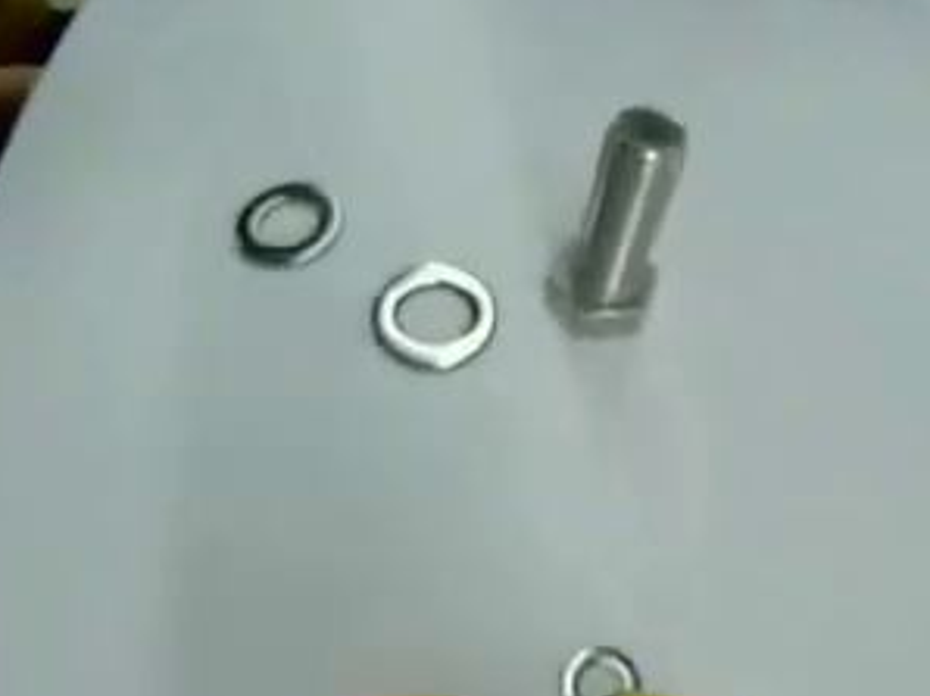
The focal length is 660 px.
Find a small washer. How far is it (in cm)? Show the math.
Position in the image: (425, 279)
Endpoints: (376, 316), (494, 316)
Span in pixels = 494 - 376 = 118 px
Real span ≈ 3.4 cm
Distance = focal length * real span / span in pixels = 660 * 3.4 / 118 = 19.0 cm
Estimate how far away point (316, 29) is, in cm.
26.1
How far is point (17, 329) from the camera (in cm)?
18.0
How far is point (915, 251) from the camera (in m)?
0.224
